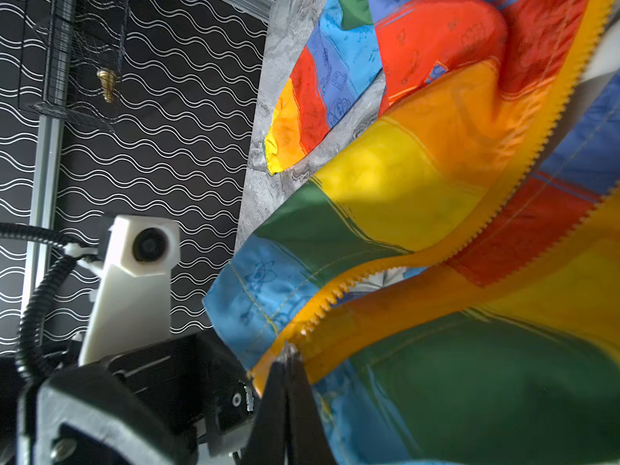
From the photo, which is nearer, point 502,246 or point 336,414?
point 336,414

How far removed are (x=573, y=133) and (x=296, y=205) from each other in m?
0.138

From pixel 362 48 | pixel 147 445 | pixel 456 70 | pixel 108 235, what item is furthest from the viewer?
pixel 362 48

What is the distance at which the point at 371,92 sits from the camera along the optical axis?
292mm

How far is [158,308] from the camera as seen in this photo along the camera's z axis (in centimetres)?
15.3

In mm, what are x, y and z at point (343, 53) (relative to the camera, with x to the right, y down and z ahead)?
(39, -208, 328)

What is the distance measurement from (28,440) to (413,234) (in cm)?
19.5

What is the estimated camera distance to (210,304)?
0.132 m

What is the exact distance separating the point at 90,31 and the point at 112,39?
3.7cm

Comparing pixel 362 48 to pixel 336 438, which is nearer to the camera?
pixel 336 438

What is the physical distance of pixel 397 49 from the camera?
0.215m

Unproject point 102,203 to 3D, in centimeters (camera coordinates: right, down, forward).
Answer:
(-45.4, -5.8, 53.2)

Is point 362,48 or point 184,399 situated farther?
point 362,48

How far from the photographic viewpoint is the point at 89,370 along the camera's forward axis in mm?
115

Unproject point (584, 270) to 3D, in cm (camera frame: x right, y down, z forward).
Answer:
(11.3, 1.5, 12.2)

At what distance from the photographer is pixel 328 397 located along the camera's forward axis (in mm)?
99

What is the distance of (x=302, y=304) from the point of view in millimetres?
108

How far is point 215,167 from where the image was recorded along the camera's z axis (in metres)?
0.651

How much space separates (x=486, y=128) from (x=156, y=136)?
0.630 meters

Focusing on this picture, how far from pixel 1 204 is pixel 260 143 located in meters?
0.505

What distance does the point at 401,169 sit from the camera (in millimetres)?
156

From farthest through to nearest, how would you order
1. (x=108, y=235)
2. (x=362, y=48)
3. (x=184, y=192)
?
(x=184, y=192), (x=362, y=48), (x=108, y=235)

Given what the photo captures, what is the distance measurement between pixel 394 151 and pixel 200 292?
65.1 cm
